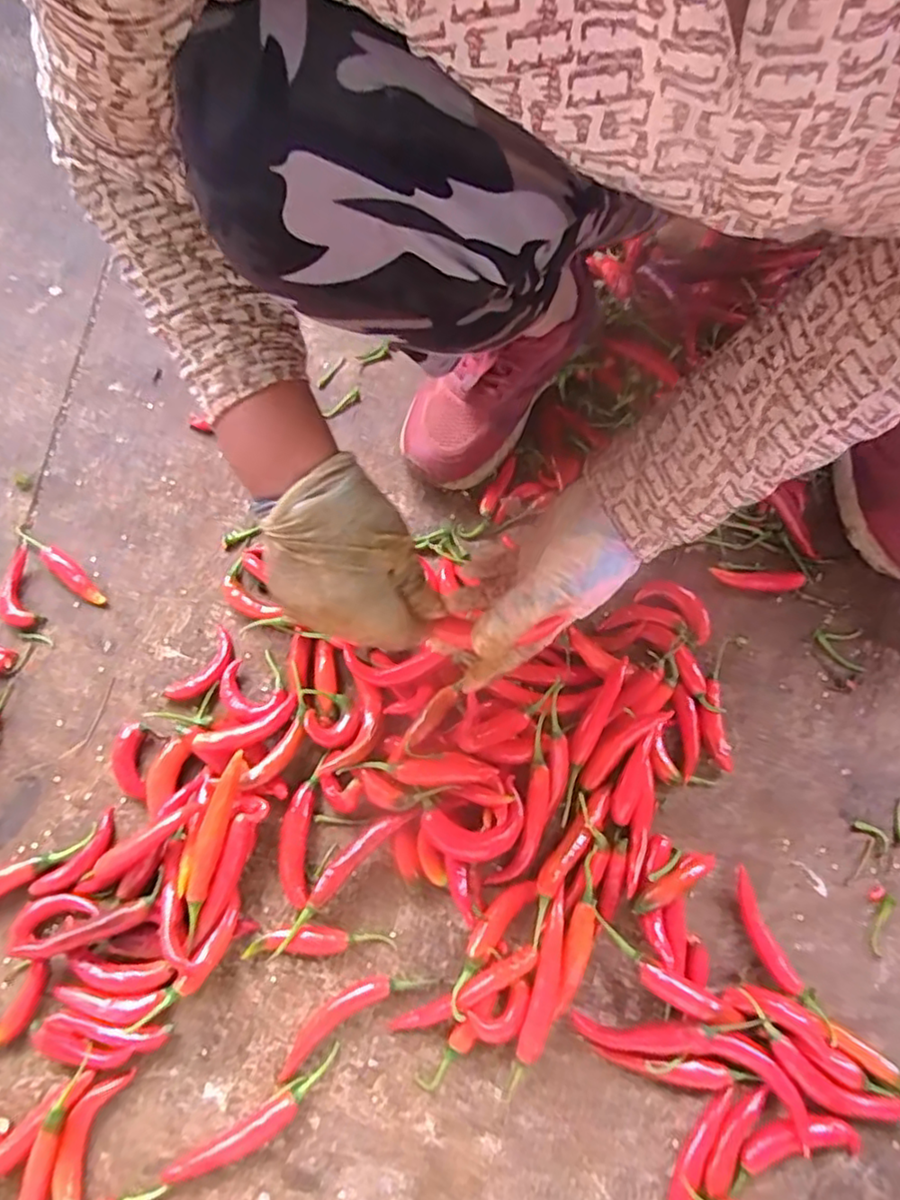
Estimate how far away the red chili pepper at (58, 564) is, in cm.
55.2
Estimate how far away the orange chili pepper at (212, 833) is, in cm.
45.7
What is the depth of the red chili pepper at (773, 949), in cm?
46.4
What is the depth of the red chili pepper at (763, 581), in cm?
55.9
